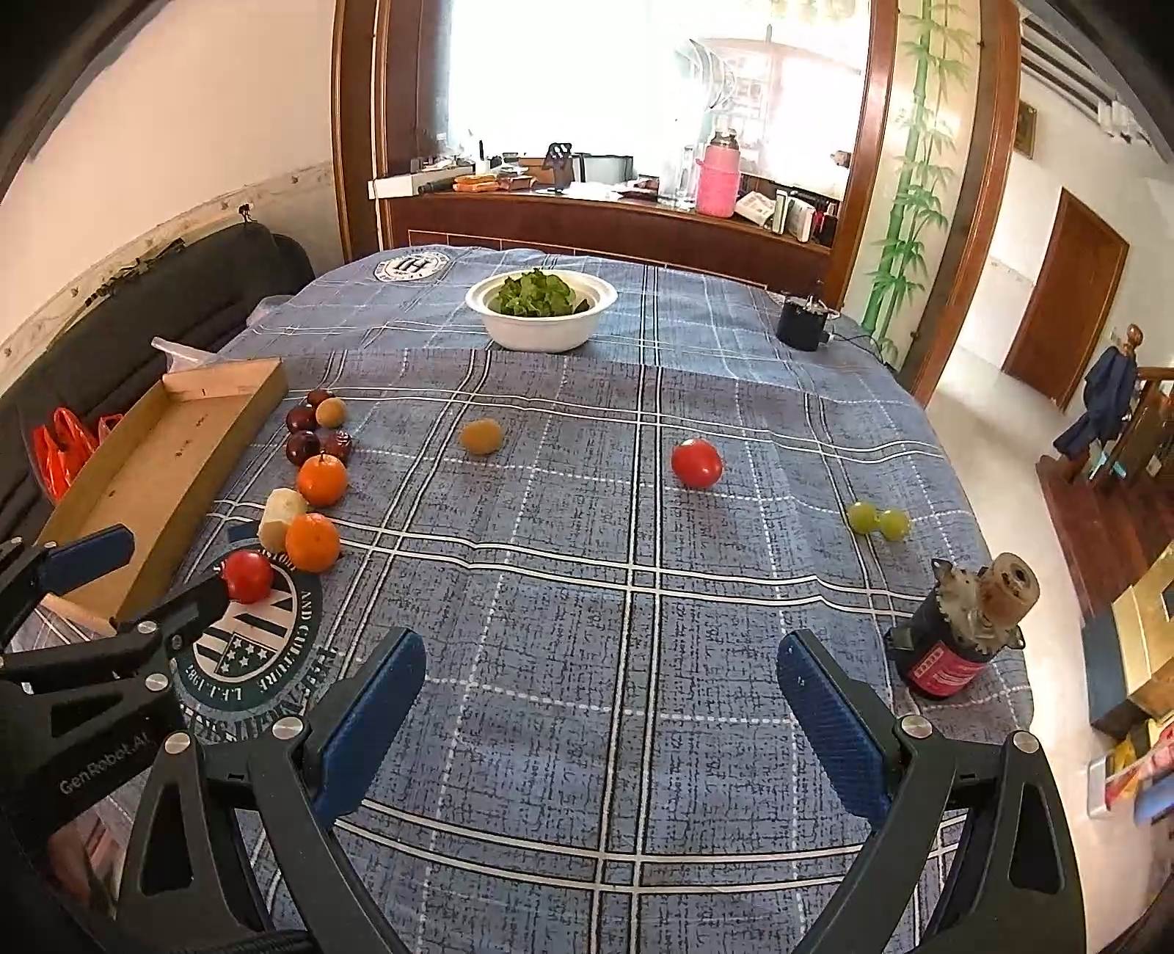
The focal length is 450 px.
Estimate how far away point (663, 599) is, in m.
0.238
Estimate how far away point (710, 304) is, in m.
0.545
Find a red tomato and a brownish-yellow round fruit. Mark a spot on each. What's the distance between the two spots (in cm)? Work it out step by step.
Red tomato: pixel (695, 459), depth ~ 29.0 cm
Brownish-yellow round fruit: pixel (478, 435), depth ~ 30.1 cm
Offset across the image ~ 14.7 cm
Depth offset = 30.1 - 29.0 = 1.1 cm
Straight-line distance = sqrt(offset across the image**2 + depth offset**2) = sqrt(14.7**2 + 1.1**2) = 14.7 cm
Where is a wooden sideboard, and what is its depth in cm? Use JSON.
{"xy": [629, 230], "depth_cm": 75.9}
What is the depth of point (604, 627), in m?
0.225
